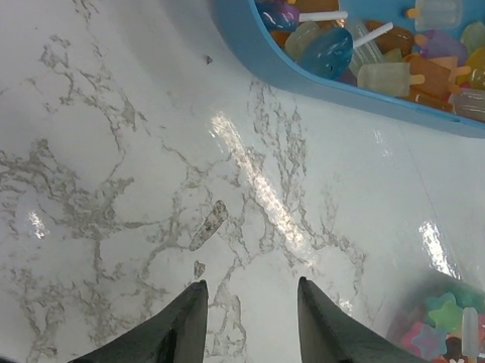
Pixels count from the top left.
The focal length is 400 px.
Query: Please report the left/right offset of the blue tray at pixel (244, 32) from the gripper.
Result: 0.002 m left
Query: what depth is the blue tray at
Result: ~0.139 m
